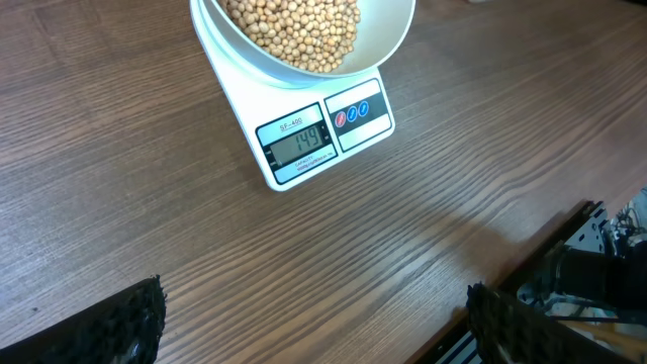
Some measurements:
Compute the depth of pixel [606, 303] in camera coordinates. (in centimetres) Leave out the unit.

38.5

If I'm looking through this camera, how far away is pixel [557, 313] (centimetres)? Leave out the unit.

43.5

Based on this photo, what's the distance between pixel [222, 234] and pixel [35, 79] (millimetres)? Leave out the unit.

178

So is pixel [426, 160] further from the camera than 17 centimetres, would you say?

Yep

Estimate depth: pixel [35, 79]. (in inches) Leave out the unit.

9.3

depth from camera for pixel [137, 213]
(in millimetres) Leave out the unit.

261

